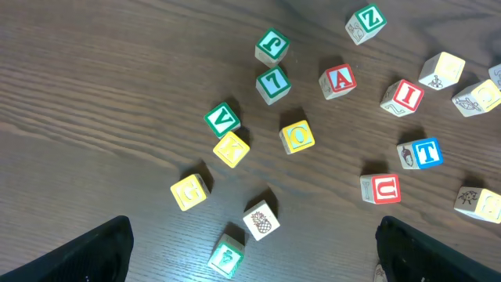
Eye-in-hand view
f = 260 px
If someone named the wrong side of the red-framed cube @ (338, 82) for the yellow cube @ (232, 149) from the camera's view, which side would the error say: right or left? right
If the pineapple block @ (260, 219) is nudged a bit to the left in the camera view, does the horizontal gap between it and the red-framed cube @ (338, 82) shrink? no
